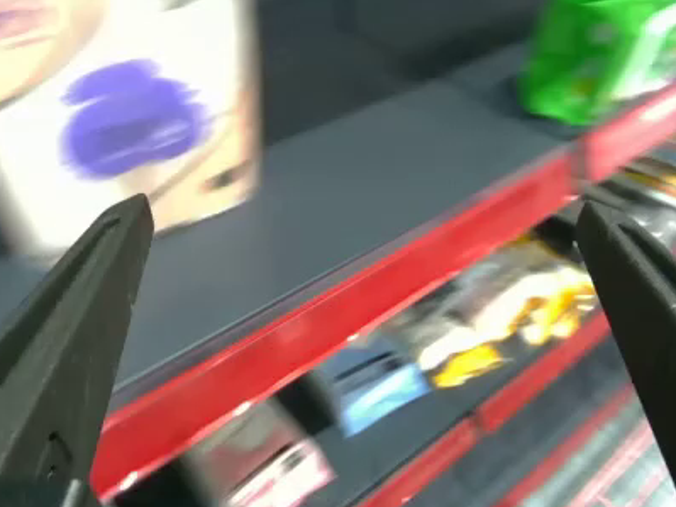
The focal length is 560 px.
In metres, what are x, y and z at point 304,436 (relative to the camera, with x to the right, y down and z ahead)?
(-0.041, 0.225, 0.688)

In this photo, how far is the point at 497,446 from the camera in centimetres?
108.2

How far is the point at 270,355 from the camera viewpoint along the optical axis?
32.4cm

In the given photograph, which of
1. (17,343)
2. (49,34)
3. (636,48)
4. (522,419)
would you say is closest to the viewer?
(17,343)

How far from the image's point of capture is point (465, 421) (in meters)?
0.723

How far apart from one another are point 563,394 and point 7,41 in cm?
115.2

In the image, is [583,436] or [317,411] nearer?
[317,411]

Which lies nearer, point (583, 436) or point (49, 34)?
point (49, 34)

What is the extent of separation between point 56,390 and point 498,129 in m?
0.425

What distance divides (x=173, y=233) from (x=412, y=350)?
457mm

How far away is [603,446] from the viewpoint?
3.819 feet

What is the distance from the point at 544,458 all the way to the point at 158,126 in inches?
40.14

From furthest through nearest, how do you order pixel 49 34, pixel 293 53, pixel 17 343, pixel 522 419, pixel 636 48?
1. pixel 522 419
2. pixel 293 53
3. pixel 636 48
4. pixel 49 34
5. pixel 17 343

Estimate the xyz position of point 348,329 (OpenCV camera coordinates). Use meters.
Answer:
(0.007, 0.048, 0.353)

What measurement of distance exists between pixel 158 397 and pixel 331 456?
428 millimetres

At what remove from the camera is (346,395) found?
2.261 ft

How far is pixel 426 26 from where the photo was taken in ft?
1.979

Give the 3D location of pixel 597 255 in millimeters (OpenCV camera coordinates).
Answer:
(57, 0, 122)

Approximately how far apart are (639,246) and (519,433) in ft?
3.574

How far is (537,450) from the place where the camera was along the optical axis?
1078mm

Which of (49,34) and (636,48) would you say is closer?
(49,34)

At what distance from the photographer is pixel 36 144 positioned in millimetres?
289

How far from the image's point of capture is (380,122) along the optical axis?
0.459m
